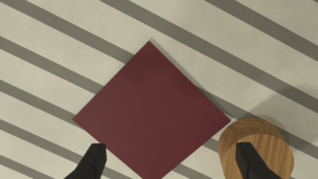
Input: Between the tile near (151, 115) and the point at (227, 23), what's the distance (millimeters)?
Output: 99 millimeters or so.
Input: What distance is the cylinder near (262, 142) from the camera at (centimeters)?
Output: Maybe 23.3 centimeters.
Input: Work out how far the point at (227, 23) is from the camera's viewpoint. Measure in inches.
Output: That's 9.1 inches.
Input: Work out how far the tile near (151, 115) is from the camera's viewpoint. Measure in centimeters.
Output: Approximately 26.0 centimeters.
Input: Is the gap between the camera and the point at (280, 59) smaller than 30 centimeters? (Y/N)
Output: Y
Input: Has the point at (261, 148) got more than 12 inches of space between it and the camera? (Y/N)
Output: N
